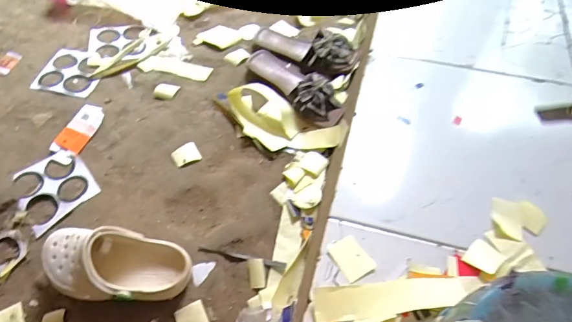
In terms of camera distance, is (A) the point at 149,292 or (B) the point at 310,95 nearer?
(A) the point at 149,292

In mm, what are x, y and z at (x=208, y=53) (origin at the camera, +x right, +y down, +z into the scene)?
(-178, -249, 932)

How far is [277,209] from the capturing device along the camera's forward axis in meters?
0.712

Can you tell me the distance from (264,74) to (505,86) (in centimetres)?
47.4

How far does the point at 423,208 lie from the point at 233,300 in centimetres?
32.2

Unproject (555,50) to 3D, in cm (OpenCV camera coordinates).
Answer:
(53.3, -22.0, 79.9)

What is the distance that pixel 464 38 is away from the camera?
826 millimetres

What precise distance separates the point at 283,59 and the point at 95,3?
1.714 ft

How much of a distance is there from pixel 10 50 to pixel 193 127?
503 mm

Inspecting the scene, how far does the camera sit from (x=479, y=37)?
0.822 metres

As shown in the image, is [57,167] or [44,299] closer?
[44,299]

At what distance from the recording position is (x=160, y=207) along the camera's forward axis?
71.2 cm

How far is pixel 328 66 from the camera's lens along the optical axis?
0.880 m

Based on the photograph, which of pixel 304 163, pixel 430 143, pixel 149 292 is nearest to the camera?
pixel 149 292

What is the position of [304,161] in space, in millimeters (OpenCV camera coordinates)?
(35, 1, 774)

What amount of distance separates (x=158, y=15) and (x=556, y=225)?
94.4cm

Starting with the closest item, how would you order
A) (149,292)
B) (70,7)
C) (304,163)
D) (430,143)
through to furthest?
1. (149,292)
2. (430,143)
3. (304,163)
4. (70,7)

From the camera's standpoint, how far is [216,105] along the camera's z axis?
0.841 metres

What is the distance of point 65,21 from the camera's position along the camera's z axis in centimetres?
98.5

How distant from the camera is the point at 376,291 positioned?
527mm

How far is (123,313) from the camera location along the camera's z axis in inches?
24.49

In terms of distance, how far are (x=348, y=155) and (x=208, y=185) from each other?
0.261m
